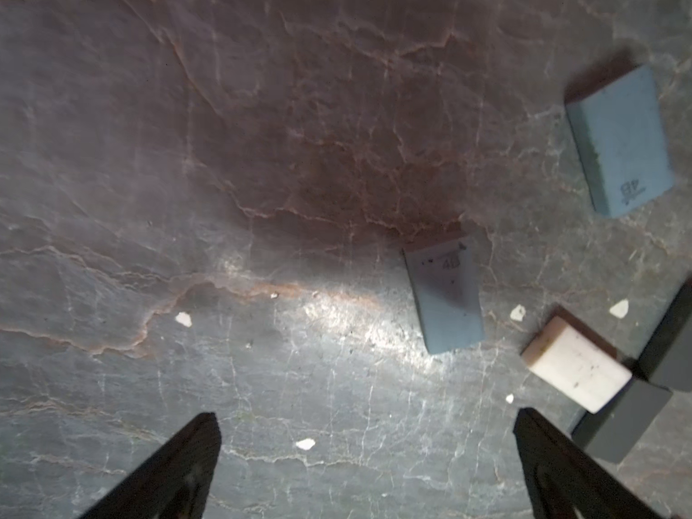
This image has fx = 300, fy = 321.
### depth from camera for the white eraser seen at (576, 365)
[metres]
0.13 m.

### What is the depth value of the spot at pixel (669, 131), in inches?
4 in.

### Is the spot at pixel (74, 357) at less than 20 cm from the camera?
Yes.

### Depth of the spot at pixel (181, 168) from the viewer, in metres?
0.11 m.

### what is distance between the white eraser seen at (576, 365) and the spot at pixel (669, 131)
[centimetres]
10 cm.

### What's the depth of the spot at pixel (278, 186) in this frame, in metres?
0.12 m.

